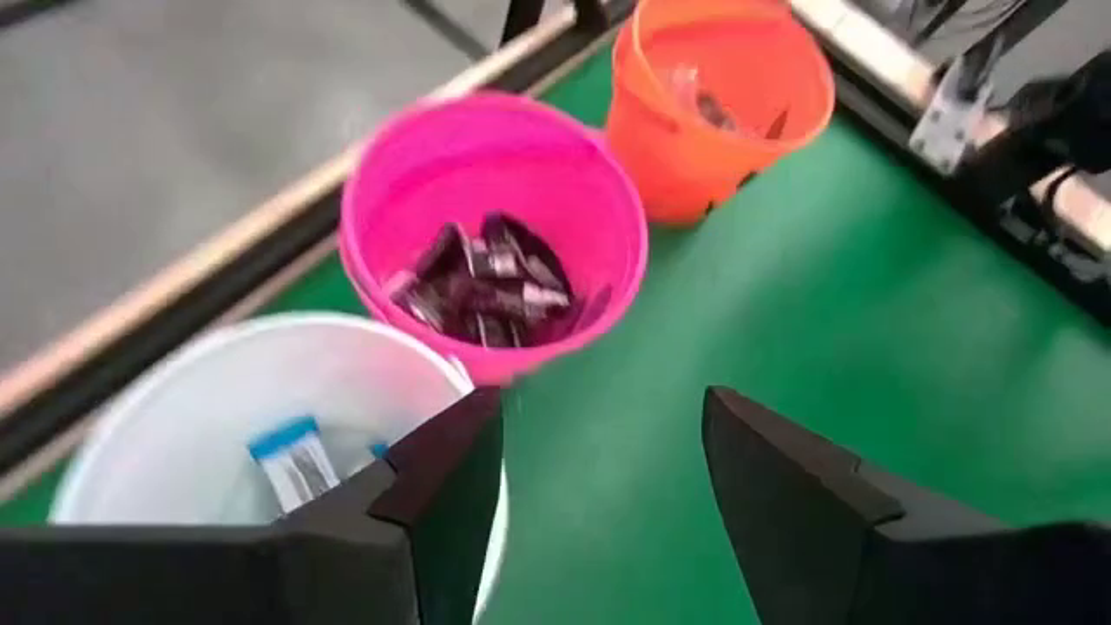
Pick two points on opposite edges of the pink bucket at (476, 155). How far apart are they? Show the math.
Real span ~ 14.3 cm
Opposite edges: (368, 148), (621, 313)
Span in pixels = sqrt((621 - 368)**2 + (313 - 148)**2) = 302 px
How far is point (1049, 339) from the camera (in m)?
0.503
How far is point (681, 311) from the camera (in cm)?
41.3
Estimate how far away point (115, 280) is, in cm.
111.5
